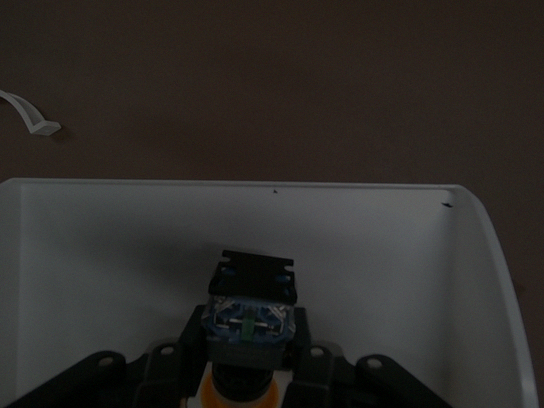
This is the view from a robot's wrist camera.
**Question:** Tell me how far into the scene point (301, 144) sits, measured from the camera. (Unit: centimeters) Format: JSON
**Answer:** {"estimate_cm": 38.7}

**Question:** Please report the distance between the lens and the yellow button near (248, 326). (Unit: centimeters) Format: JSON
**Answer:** {"estimate_cm": 13.0}

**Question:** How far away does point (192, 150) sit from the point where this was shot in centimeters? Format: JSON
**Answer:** {"estimate_cm": 40.1}

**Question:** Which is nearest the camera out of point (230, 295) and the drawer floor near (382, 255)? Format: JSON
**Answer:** {"estimate": "point (230, 295)"}

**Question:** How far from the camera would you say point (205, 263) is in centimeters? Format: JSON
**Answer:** {"estimate_cm": 19.7}

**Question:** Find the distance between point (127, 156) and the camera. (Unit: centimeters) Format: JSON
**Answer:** {"estimate_cm": 41.0}

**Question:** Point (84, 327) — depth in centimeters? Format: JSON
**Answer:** {"estimate_cm": 21.5}

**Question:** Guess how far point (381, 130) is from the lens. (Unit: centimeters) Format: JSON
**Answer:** {"estimate_cm": 37.7}

